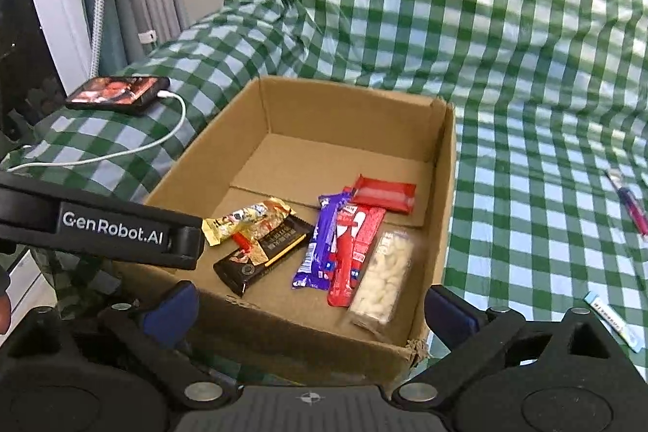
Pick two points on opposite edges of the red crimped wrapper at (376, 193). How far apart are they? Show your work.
Actual span ≈ 7.6 cm
Edges: (354, 190), (413, 199)
Span in the image = √((413 − 354)² + (199 − 190)²) = 60 px
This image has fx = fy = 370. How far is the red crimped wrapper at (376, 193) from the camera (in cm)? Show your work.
Depth = focal length × actual span ÷ span in the image = 370 × 7.6 ÷ 60 = 46.9 cm
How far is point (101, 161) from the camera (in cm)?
36.9
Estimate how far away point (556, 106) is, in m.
0.585
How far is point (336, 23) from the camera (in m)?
0.686
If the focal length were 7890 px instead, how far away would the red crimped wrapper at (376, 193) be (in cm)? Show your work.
Depth = focal length × actual span ÷ span in the image = 7890 × 7.6 ÷ 60 = 999.4 cm
